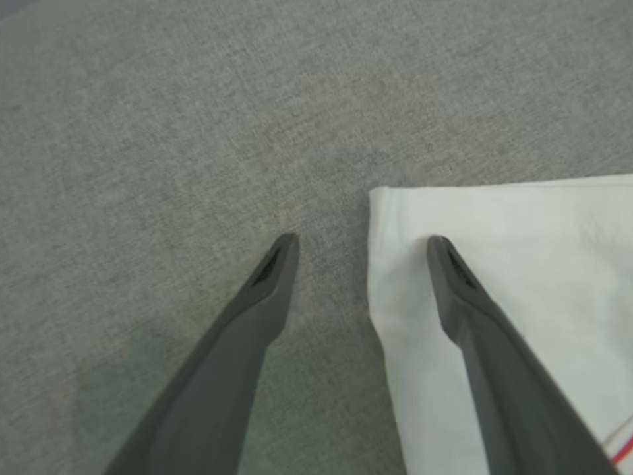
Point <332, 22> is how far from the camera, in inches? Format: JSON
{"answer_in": 4.5}

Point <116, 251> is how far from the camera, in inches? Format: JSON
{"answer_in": 4.3}

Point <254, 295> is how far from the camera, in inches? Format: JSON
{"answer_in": 3.3}

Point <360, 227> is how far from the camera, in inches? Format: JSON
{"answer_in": 4.1}

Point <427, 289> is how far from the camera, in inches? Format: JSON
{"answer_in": 4.0}

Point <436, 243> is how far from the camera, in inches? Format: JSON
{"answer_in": 3.8}

